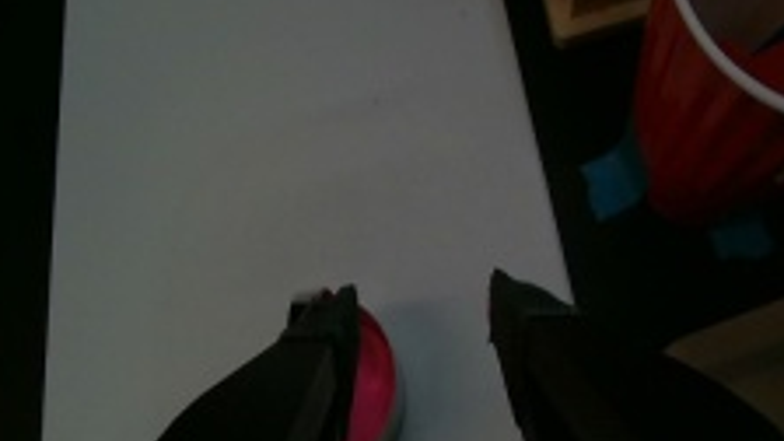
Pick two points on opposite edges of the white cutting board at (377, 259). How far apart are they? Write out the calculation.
Actual size ~ 27.2 cm
Opposite edges: (54, 253), (562, 263)
Size in the image = sqrt((562 - 54)**2 + (263 - 253)**2) = 508 px
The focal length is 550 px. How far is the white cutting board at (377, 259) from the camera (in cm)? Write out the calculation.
Depth = focal length * actual size / size in the image = 550 * 27.2 / 508 = 29.4 cm
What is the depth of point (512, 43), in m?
0.297
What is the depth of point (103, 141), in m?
0.320
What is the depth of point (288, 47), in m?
0.319
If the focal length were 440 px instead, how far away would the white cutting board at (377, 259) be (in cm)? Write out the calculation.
Depth = focal length * actual size / size in the image = 440 * 27.2 / 508 = 23.6 cm
